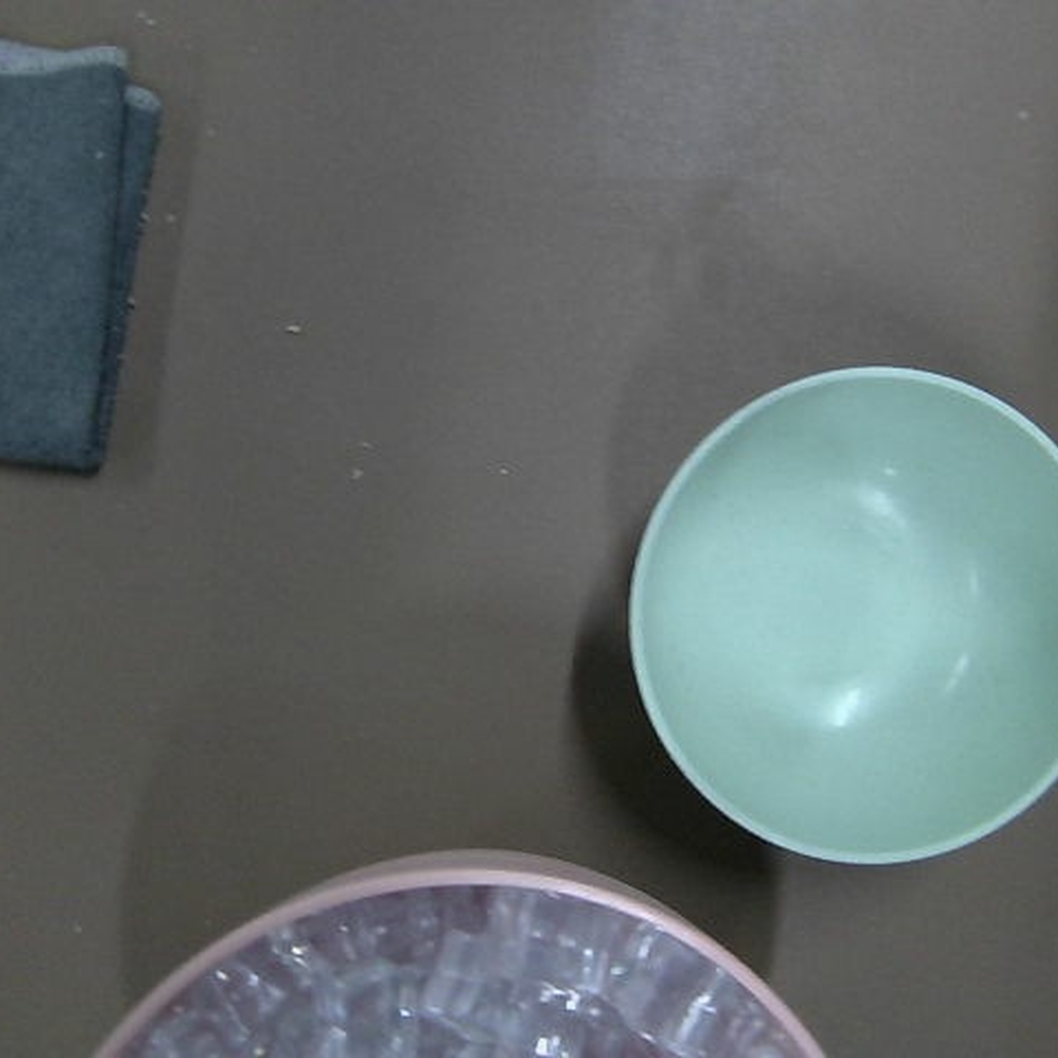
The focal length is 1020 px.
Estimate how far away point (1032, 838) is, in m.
0.337
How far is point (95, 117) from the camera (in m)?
0.304
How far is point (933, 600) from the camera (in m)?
0.320
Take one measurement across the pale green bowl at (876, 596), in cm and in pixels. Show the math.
True size ≈ 13.4 cm
Opposite edges: (875, 369), (875, 860)
Size in the image = 860 - 369 = 491 px
